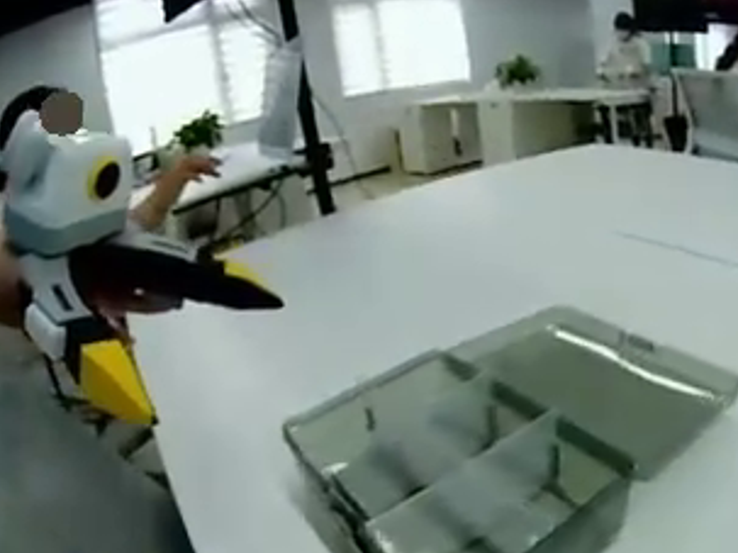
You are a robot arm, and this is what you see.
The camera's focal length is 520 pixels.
Out of the spot at pixel 205,127 and the spot at pixel 627,188, closest to the camera is the spot at pixel 627,188.
Out of the spot at pixel 632,154 and the spot at pixel 110,179, closest to the camera is the spot at pixel 110,179.
Out of the spot at pixel 108,18 and the spot at pixel 32,493, closest to the camera is the spot at pixel 32,493.
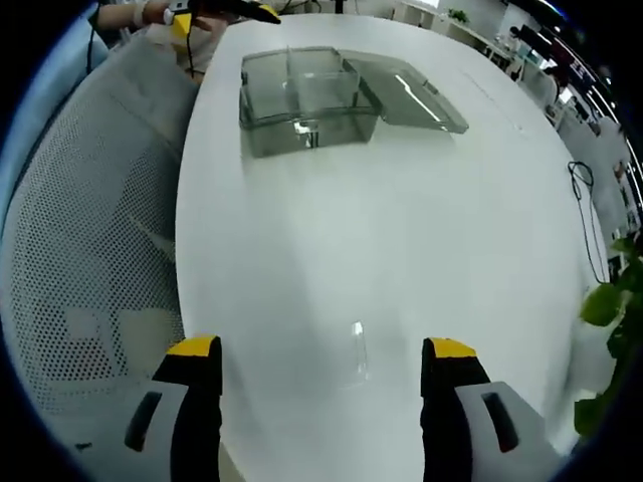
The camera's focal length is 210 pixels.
Out of the spot at pixel 309,240 and the spot at pixel 187,356, closest to the camera is the spot at pixel 187,356.
Out of the spot at pixel 428,146 and the spot at pixel 207,217, closest to the camera is the spot at pixel 207,217.
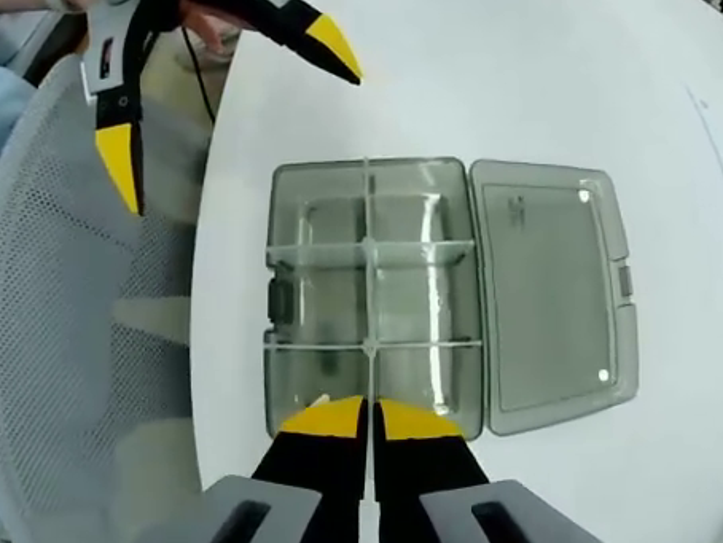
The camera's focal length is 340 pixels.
Out of the spot at pixel 137,62 and the spot at pixel 153,472, closest to the camera is the spot at pixel 137,62.
Out of the spot at pixel 590,433 and the spot at pixel 290,112, closest to the camera is the spot at pixel 590,433.
